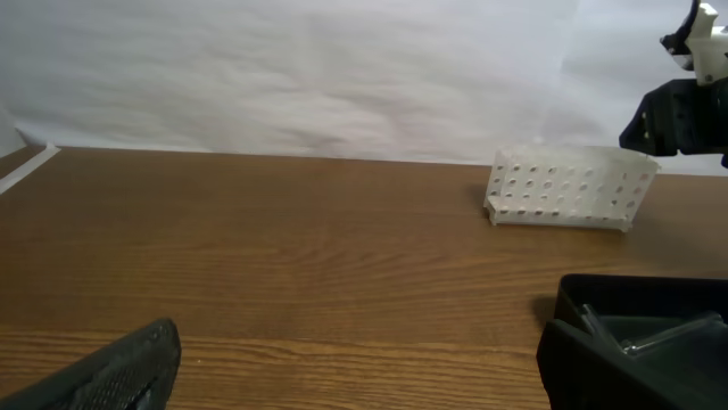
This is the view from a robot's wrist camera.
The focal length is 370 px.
Input: Determine whether the tray seen at (637, 330) or the white backdrop seen at (284, 68) is closer to the camera.
Output: The tray
Input: Of the rack seen at (573, 187) and the surface at (596, 297), which sits deeper in the scene?
Output: The rack seen at (573, 187)
Input: Please compute the straight-line distance between the white backdrop seen at (284, 68) and the tray seen at (637, 330).
Output: 540mm
Input: between the surface at (109, 378) and the surface at (284, 350) which is further from camera
Output: The surface at (284, 350)
Input: depth of the surface at (379, 156)
Output: 637mm
